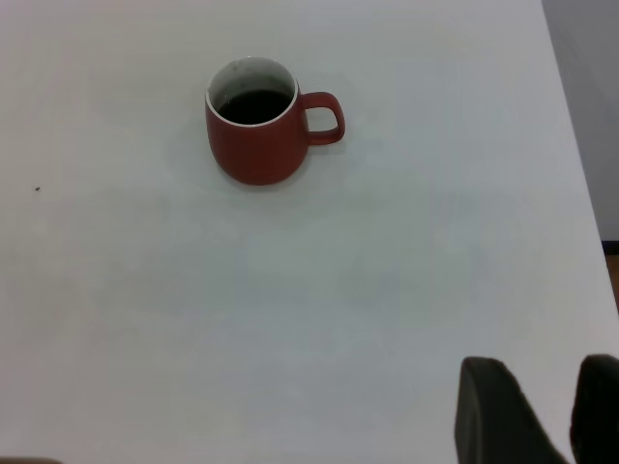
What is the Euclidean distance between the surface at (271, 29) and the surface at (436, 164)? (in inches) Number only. 10.0
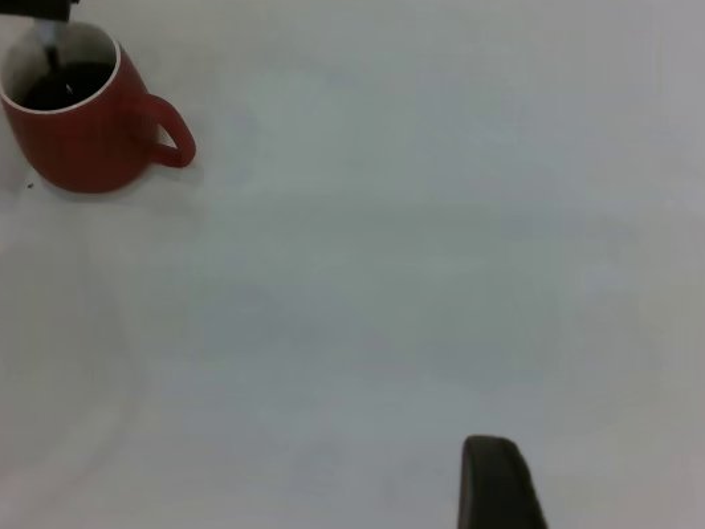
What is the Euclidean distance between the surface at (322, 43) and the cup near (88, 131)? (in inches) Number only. 8.4
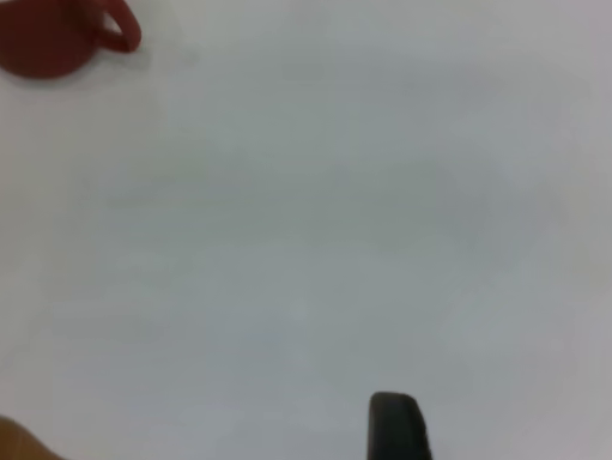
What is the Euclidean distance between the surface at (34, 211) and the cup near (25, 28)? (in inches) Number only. 4.8
